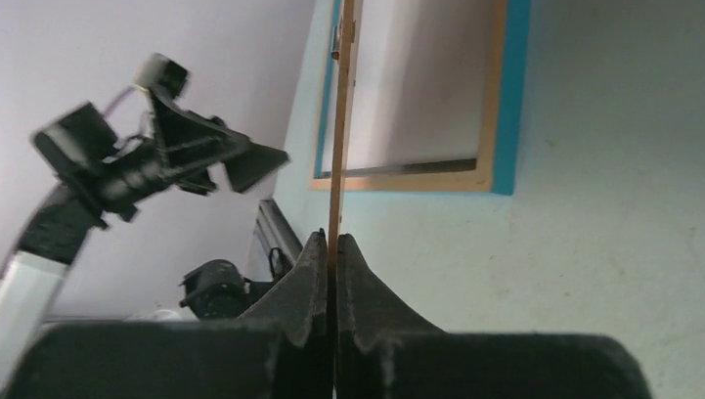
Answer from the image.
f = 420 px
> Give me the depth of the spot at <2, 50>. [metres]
approximately 0.618 metres
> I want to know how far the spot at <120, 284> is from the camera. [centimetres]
approximately 81.6 centimetres
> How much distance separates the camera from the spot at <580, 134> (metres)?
approximately 0.241 metres
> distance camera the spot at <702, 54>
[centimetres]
approximately 19.1 centimetres
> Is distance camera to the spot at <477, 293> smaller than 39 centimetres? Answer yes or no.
yes
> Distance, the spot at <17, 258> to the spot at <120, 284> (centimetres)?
approximately 43.7 centimetres
